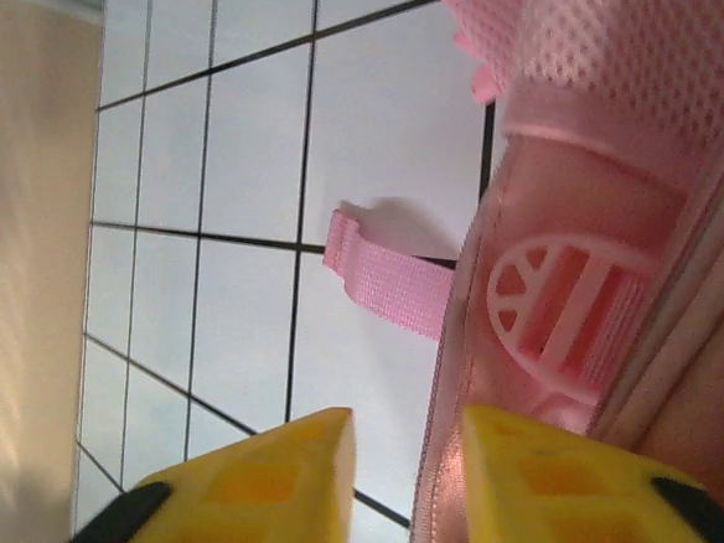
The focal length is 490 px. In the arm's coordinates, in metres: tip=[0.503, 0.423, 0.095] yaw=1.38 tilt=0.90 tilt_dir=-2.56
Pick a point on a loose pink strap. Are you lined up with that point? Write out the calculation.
Loose pink strap: pixel (391, 277)
Spot straight below the gripper: (565, 386)
Error right in the image ≈ -0.067 m
Error up in the image ≈ 0.037 m
Image right, in the arm's axes = (cos(yaw), sin(yaw)) = (cos(1.38), sin(1.38)) = (0.190, 0.982)
Image up, in the arm's axes = (-sin(yaw), cos(yaw)) = (-0.982, 0.190)
Move = error right · image right + error up · image up = -0.067 · (0.190, 0.982) + 0.037 · (-0.982, 0.190) = (-0.049, -0.059) m
Target = tip + move = (0.503, 0.423) + (-0.049, -0.059) = (0.454, 0.364) m
Distance to move = √((-0.049)² + (-0.059)²) = 0.077 m
Lined up (within 0.02 m)? 0.077 ≥ 0.02, so no
